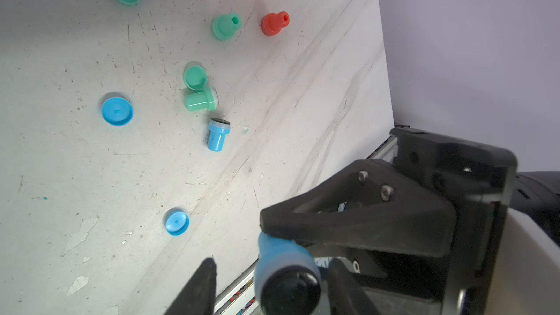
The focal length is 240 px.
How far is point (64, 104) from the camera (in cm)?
21.1
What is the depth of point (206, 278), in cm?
8.2
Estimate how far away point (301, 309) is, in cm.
9.0
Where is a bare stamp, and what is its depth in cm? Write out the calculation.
Location: (281, 257)
Edges: (254, 276), (320, 284)
Size in the image = √((320 - 254)² + (284 - 276)²) = 66 px
True size ≈ 2.6 cm
Depth = focal length · true size / size in the image = 240 · 2.6 / 66 = 9.5 cm
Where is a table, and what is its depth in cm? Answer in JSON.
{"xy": [37, 168], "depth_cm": 20.4}
